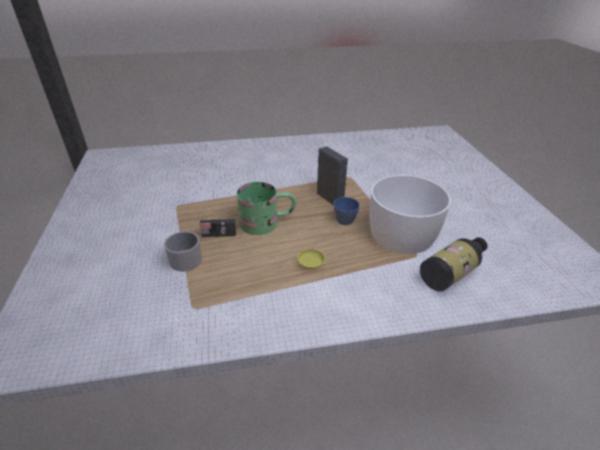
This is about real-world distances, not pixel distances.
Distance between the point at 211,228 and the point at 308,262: 21.4 centimeters
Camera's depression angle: 37°
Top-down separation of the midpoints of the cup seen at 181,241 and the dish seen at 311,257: 24.3 centimeters
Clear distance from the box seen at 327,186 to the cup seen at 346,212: 2.3 centimeters
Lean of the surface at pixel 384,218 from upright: 1°
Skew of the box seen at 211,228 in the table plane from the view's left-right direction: 4°
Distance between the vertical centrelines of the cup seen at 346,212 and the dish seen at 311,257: 15.9 centimeters
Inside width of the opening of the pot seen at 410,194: 14.7 centimeters
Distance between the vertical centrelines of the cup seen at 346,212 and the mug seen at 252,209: 19.0 centimeters
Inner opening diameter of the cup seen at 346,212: 5.3 centimeters
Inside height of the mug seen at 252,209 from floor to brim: 8.0 centimeters
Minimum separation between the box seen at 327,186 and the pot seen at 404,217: 8.2 centimeters
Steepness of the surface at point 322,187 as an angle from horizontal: 90°
